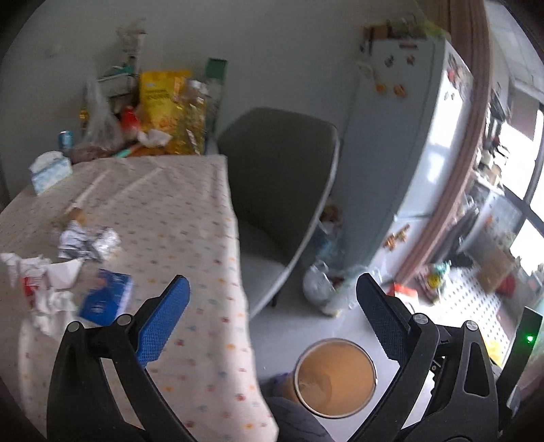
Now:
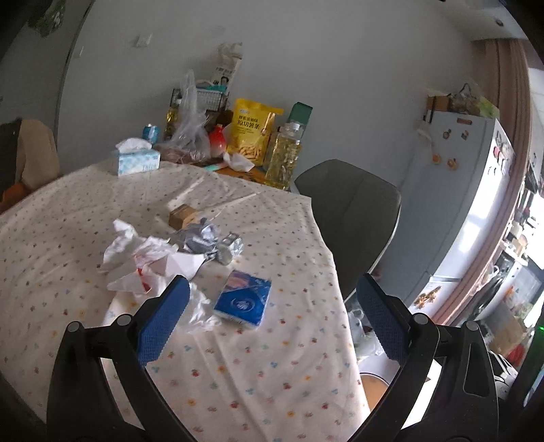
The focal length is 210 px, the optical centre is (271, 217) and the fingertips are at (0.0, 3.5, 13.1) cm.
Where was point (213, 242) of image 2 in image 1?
[80, 244]
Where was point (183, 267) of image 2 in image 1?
[62, 277]
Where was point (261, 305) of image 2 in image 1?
[115, 306]
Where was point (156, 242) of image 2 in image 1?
[30, 261]
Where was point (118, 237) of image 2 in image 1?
[8, 267]
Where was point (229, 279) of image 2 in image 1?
[93, 280]
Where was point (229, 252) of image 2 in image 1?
[96, 250]
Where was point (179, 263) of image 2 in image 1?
[58, 273]
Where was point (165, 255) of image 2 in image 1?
[45, 269]
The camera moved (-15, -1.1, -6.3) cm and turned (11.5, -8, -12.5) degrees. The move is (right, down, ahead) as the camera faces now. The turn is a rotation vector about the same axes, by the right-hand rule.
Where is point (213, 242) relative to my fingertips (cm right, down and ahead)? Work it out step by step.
In image 1: (80, 244)
Lens distortion: too large to triangulate
Depth ≈ 28.0 cm
Right of the camera ≈ -8.1 cm
Down from the camera ≈ 3.4 cm
Offset = (right, down, depth) - fingertips = (-8.1, 3.4, 28.0) - (0.0, 3.5, 13.1) = (-8.1, -0.1, 14.9) cm
Between the fingers? no
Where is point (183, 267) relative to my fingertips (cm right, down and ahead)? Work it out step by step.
In image 1: (62, 277)
Lens distortion: too large to triangulate
Depth ≈ 24.4 cm
Right of the camera ≈ -11.2 cm
Down from the camera ≈ 6.3 cm
Offset = (right, down, depth) - fingertips = (-11.2, 6.3, 24.4) - (0.0, 3.5, 13.1) = (-11.2, 2.8, 11.3) cm
Between the fingers? no
